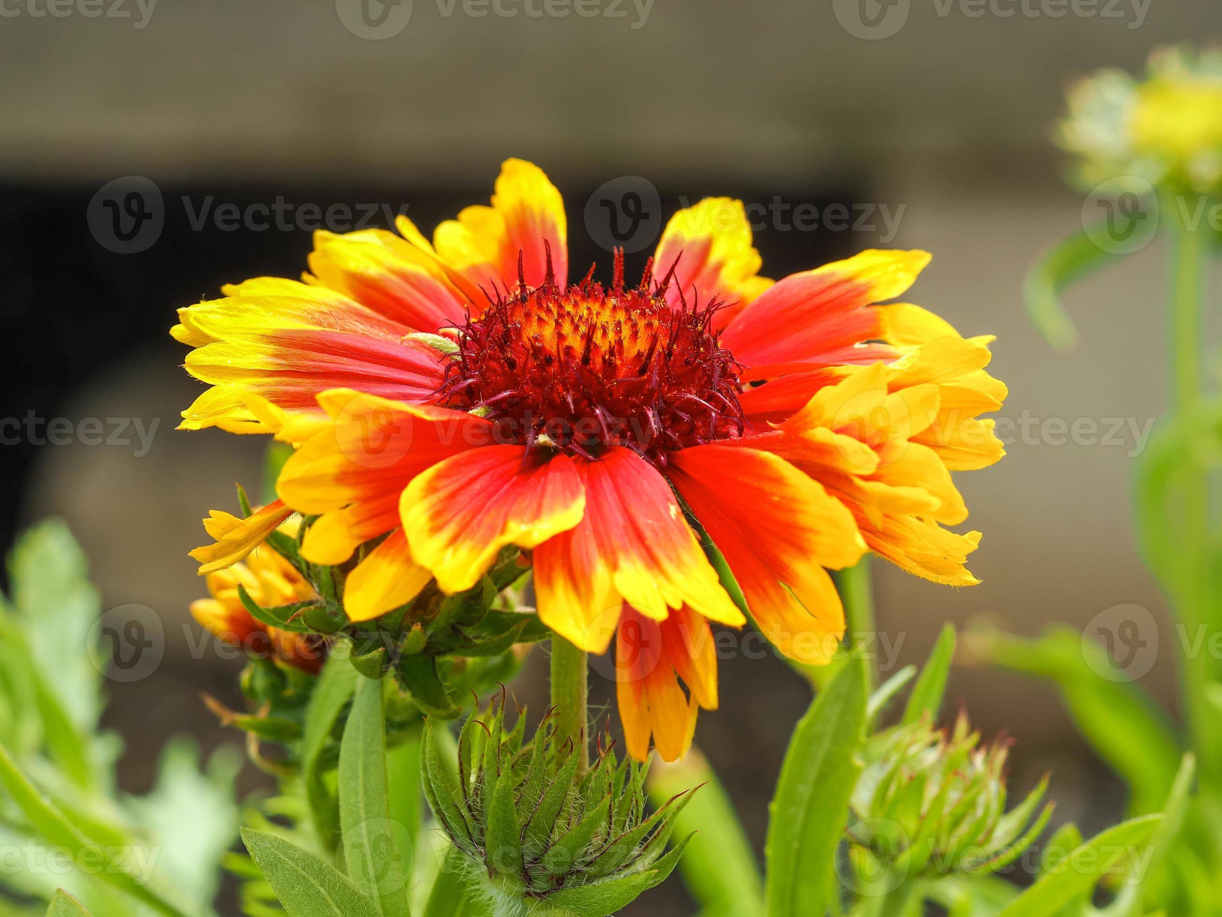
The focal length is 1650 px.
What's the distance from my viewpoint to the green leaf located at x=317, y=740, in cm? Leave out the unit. 15.2
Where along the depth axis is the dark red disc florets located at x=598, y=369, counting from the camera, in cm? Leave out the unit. 15.2
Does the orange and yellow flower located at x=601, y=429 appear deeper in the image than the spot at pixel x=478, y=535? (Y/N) Y
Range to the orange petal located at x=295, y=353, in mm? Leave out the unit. 146
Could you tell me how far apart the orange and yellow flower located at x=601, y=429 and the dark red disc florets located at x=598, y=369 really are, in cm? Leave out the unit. 0.7
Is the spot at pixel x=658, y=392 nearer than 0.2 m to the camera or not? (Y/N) Y
